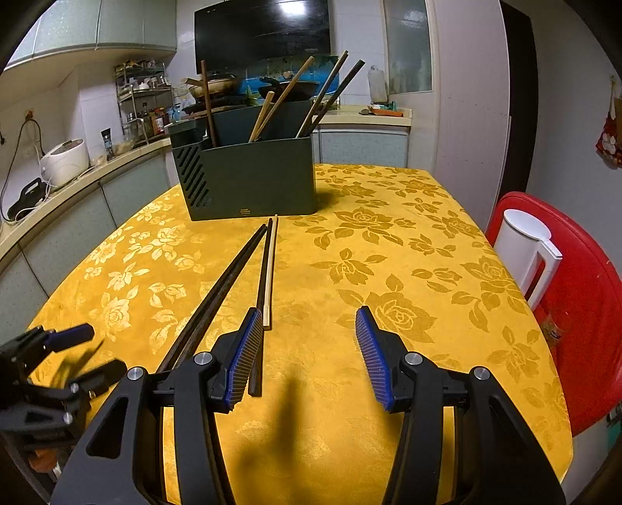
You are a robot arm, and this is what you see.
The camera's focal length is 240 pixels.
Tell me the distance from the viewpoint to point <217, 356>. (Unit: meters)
0.079 meters.
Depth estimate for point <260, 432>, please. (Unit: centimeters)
11.8 centimeters.
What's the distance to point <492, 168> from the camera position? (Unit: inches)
25.1 inches.
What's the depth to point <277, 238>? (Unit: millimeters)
301 millimeters.
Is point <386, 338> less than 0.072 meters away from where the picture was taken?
No.
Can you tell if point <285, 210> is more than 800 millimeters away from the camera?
No.
